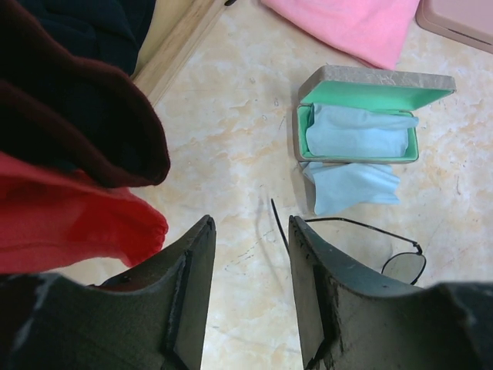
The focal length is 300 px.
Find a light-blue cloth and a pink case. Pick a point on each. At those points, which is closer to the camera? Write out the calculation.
Light-blue cloth: pixel (341, 131), depth ≈ 36.4 cm
Pink case: pixel (463, 21), depth ≈ 41.0 cm
Comparison: 36.4 < 41.0
Closer: light-blue cloth
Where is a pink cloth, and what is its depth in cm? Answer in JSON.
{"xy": [367, 28], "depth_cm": 37.9}
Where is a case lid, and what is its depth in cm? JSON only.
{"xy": [372, 89], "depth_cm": 30.9}
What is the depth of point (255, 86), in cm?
35.6
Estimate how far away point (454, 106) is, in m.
0.421
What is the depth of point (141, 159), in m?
0.140
